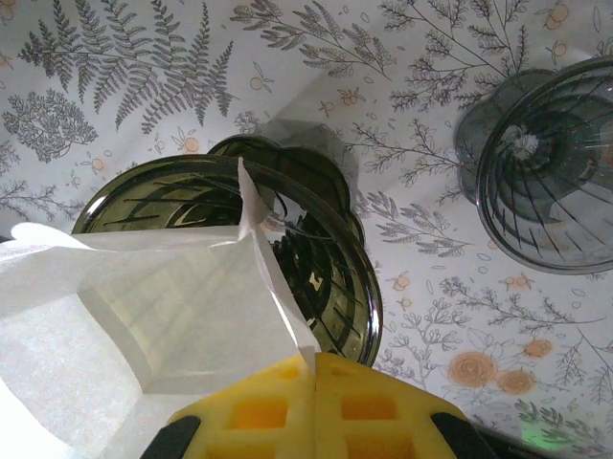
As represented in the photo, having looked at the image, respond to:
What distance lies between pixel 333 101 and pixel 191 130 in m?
0.106

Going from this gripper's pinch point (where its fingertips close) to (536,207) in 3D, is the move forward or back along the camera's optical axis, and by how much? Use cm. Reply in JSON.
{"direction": "forward", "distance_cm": 13.2}

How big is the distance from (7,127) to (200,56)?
17.1cm

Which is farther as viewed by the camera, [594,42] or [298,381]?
[594,42]

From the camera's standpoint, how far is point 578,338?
30.1 cm

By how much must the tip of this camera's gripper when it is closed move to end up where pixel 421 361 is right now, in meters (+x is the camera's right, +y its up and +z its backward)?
(0.098, -0.081, -0.235)

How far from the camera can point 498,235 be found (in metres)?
0.191

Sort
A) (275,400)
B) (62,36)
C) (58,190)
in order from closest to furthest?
(275,400)
(62,36)
(58,190)

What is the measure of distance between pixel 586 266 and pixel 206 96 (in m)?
0.256

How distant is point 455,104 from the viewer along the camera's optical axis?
246 mm

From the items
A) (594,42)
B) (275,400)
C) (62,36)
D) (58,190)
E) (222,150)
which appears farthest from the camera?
(58,190)

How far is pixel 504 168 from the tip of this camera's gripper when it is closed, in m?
0.204

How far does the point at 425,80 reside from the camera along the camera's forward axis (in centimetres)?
24.3

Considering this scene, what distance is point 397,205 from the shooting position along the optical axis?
27.7 centimetres

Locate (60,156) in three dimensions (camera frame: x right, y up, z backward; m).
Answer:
(-0.197, 0.058, -0.294)

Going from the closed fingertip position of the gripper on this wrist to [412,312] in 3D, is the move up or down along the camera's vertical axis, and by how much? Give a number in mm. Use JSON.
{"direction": "down", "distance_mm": 33}

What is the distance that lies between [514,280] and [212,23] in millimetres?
288

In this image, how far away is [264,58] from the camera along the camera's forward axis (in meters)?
0.249

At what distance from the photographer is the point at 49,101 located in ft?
0.912

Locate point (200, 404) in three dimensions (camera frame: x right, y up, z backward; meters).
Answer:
(-0.020, -0.032, -0.067)

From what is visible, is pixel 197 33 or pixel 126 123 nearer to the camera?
pixel 197 33

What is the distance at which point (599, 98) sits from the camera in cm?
18.2

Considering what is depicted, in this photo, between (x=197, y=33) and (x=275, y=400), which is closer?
(x=275, y=400)

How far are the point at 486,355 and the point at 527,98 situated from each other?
0.231m

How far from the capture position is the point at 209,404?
0.067m

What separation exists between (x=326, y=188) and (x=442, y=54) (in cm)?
13.5

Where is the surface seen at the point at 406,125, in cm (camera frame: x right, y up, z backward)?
(6.6, 7.1, -25.5)
